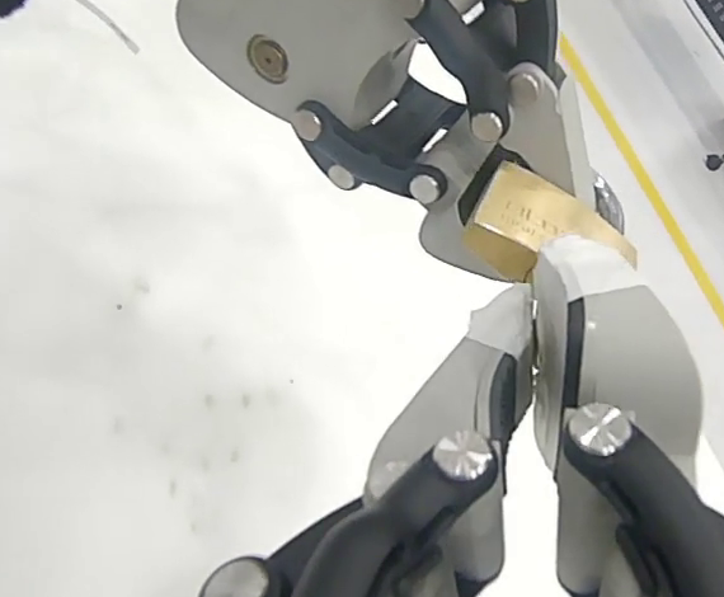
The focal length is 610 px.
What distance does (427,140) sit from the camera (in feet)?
0.54

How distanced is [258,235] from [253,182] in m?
0.04

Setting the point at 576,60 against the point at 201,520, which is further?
the point at 576,60

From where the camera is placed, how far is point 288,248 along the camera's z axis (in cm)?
37.1

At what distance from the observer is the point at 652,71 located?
2.50 m

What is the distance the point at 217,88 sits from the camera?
398 mm

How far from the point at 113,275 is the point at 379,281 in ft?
0.48

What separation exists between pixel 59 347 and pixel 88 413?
33mm

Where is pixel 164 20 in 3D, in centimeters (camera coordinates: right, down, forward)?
(-12.1, -17.4, 40.0)

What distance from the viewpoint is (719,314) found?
186.0 centimetres

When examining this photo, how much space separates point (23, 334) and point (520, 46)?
250 millimetres

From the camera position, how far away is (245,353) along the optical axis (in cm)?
33.1

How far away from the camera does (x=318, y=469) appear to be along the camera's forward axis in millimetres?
321

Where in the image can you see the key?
(529,368)

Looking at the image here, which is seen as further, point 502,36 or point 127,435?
point 127,435

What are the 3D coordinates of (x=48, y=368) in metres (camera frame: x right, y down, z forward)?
(-0.133, 0.030, 0.291)

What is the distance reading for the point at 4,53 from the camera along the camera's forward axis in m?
0.34

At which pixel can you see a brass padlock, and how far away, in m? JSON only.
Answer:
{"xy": [523, 217], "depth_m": 0.149}

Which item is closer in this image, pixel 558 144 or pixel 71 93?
pixel 558 144
